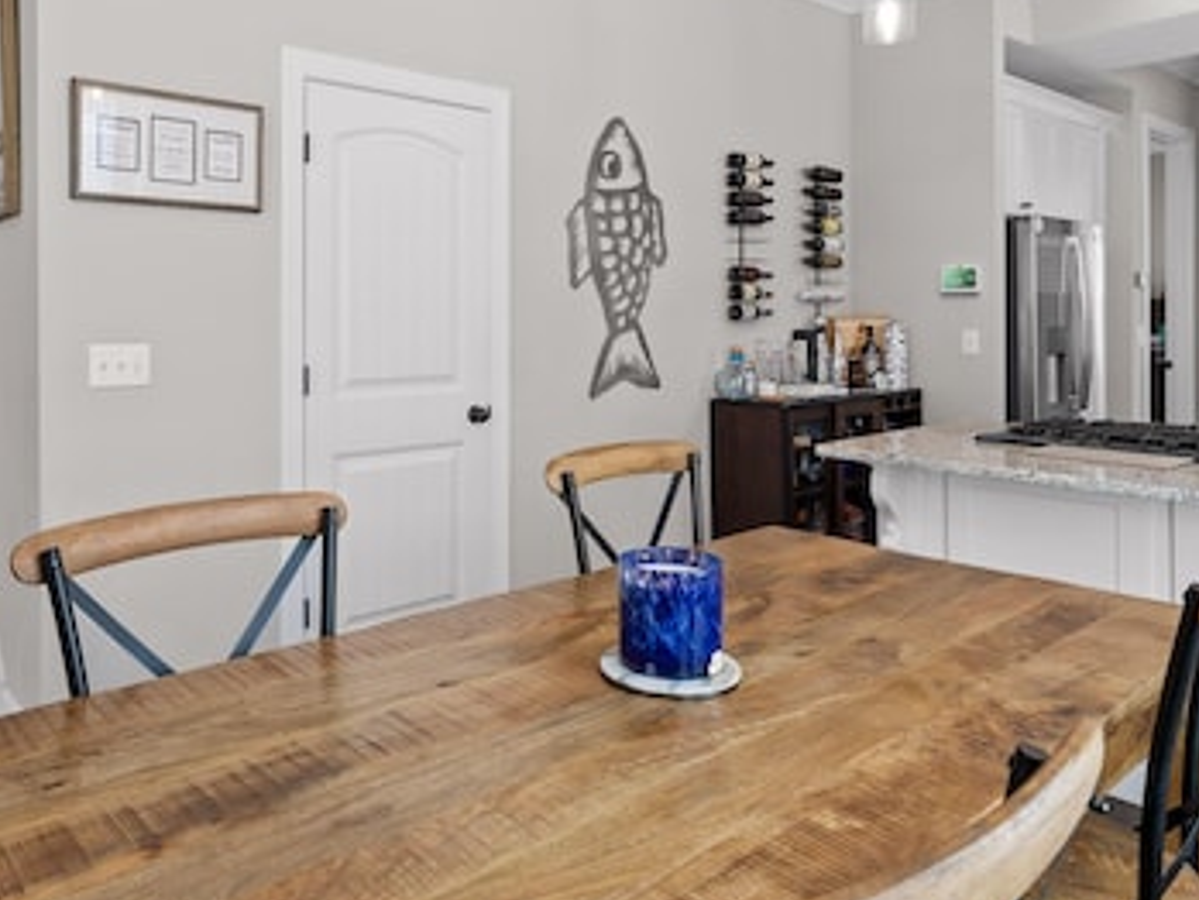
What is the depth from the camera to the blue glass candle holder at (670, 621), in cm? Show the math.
Opposite edges: (673, 546), (673, 680)
Actual size across the line of sight ≈ 16.2 cm
Apparent size = 680 - 546 = 134 px
Focal length ≈ 1020 px
Distance = focal length · actual size / apparent size = 1020 · 16.2 / 134 = 123.3 cm
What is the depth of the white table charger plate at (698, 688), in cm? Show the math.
Opposite edges: (599, 672), (743, 675)
Actual size across the line of sight ≈ 17.4 cm
Apparent size = √((743 - 599)² + (675 - 672)²) = 144 px
Distance = focal length · actual size / apparent size = 1020 · 17.4 / 144 = 123.2 cm
